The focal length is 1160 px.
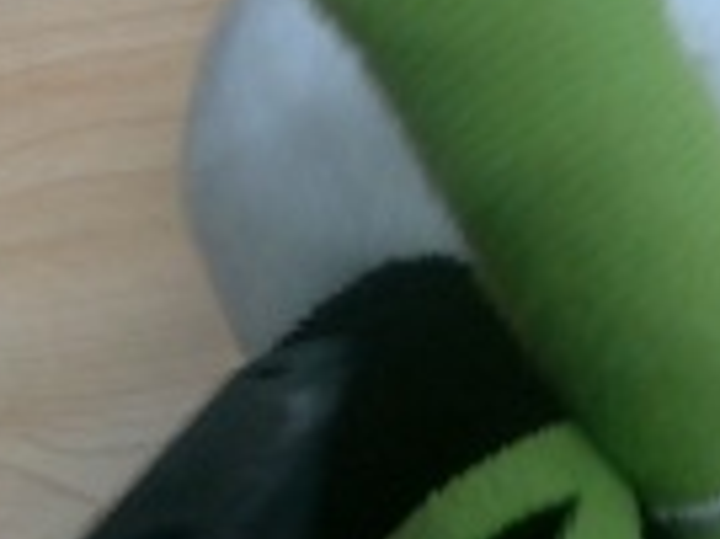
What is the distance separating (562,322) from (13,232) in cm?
16.1

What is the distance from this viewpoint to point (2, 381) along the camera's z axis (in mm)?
206

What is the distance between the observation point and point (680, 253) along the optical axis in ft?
0.24

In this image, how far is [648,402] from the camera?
78 millimetres

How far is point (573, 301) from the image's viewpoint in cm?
7.7

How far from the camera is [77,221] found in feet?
0.73

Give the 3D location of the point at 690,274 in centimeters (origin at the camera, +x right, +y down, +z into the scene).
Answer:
(2.2, 0.0, 7.5)

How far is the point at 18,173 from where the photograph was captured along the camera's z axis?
22.9 centimetres

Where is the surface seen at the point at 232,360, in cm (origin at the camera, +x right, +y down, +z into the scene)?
(-2.0, 1.5, 20.2)

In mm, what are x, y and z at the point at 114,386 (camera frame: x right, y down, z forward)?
(-39, 20, 202)

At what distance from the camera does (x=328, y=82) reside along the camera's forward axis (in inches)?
4.23

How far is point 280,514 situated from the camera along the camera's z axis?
7.9cm

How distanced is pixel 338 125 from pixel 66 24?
0.16 metres

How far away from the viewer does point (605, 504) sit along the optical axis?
3.22 inches

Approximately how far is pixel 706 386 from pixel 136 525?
0.123ft

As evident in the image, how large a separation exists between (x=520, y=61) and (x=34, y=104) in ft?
0.58
